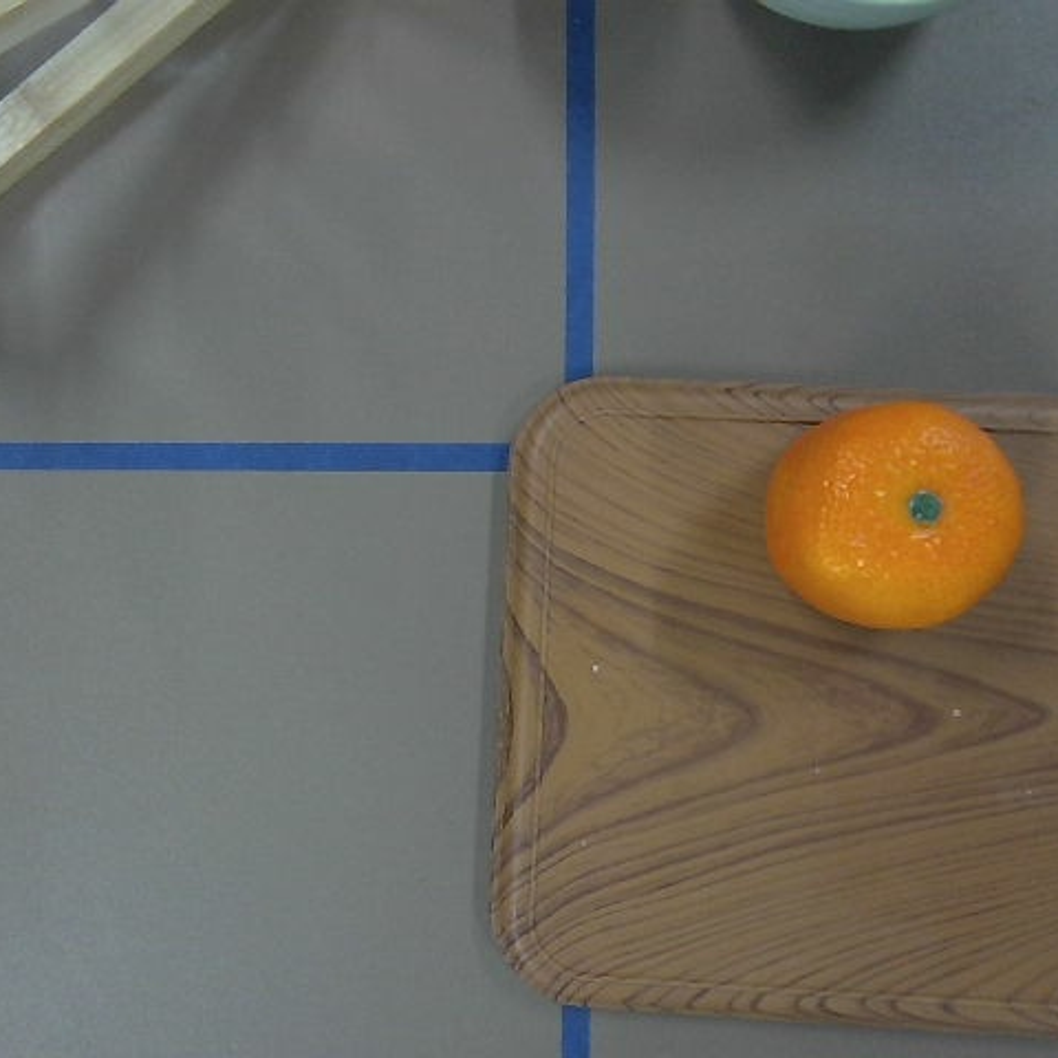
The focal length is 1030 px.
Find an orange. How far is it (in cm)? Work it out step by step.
Position in the image: (895, 512)
Endpoints: (894, 402), (894, 627)
Apparent size = 627 - 402 = 225 px
Physical size: about 6.7 cm
Distance = focal length * physical size / apparent size = 1030 * 6.7 / 225 = 30.7 cm
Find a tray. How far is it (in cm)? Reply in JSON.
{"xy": [774, 810], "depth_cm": 34.3}
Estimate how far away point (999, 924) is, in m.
0.34
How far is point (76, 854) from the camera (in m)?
0.37
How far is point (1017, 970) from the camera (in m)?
0.34
